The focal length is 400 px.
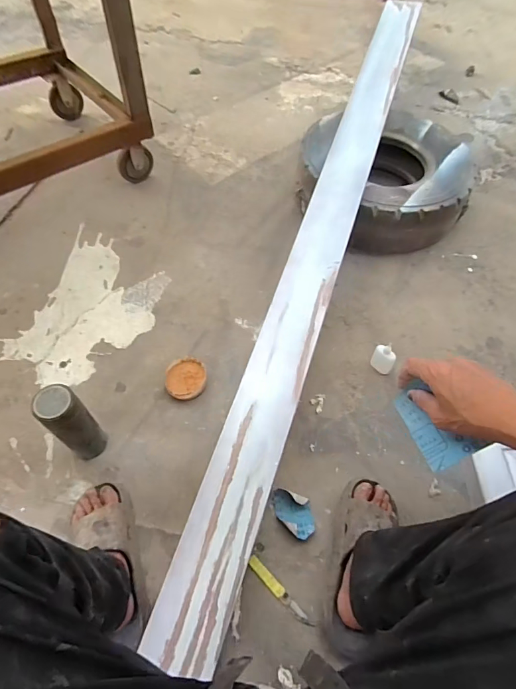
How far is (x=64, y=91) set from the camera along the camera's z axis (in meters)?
1.311

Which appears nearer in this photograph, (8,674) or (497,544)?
(8,674)

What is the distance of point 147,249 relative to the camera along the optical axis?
1.115m

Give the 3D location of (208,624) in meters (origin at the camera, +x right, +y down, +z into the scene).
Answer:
(-0.077, 0.438, 0.624)

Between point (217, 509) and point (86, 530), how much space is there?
0.743ft

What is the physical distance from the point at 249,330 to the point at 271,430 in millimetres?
307

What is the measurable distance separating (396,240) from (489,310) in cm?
30.7

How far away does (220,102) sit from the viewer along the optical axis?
148.0cm

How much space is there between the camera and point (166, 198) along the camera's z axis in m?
1.235

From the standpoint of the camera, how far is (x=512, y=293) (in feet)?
3.638

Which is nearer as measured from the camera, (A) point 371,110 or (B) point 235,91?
(A) point 371,110

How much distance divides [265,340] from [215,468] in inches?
10.71

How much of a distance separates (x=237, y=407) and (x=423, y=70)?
171.2 centimetres

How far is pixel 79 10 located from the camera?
1783 mm

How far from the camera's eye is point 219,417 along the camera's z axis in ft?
2.805

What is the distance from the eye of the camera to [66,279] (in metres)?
1.045

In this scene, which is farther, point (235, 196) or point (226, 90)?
point (226, 90)

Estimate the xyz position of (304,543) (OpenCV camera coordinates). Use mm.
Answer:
(86, 370, 744)

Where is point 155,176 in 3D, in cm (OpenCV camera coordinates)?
(-32.8, -53.8, 127.9)

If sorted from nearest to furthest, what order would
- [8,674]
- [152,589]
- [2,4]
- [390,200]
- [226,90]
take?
1. [8,674]
2. [152,589]
3. [390,200]
4. [226,90]
5. [2,4]

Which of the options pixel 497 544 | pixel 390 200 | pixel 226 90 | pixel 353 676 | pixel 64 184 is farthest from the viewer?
pixel 226 90

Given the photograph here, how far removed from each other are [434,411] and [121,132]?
42.30 inches

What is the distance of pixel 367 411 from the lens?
2.917ft
